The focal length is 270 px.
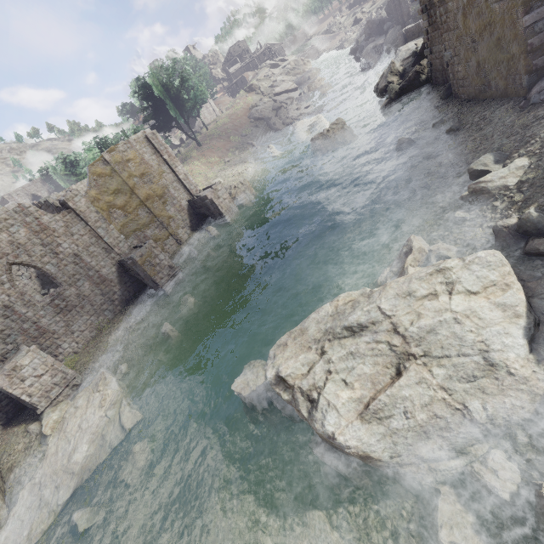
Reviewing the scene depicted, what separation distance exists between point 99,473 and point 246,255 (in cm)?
1470

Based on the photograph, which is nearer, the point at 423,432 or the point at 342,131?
the point at 423,432

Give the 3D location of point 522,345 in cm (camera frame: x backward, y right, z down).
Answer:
(-613, 564, 166)

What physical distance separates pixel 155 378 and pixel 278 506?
9.73 m

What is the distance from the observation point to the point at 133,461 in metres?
11.6

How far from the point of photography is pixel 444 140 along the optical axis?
15.0m

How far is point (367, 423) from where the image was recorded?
6434 millimetres

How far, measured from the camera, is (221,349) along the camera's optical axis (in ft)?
48.0

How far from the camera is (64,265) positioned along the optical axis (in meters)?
19.2

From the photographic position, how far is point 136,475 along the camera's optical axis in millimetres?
11422

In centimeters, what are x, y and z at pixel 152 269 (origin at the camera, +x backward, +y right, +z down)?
(-2066, -907, -16)

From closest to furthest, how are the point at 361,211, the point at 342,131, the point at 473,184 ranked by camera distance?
the point at 473,184
the point at 361,211
the point at 342,131

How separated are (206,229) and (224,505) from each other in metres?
20.8

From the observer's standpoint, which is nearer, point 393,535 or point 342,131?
point 393,535

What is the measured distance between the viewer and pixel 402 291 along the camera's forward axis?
7.08 m

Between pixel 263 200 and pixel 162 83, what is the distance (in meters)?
30.2

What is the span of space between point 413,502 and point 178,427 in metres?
9.61

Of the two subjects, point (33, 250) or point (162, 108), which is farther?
point (162, 108)

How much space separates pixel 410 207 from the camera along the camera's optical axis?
44.9 feet

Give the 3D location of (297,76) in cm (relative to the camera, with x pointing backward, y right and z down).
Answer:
(-6400, 610, -4610)

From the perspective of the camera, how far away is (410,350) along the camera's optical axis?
664 centimetres

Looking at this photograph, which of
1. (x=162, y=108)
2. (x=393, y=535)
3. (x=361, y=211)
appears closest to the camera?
(x=393, y=535)

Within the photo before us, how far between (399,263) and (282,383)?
20.6ft
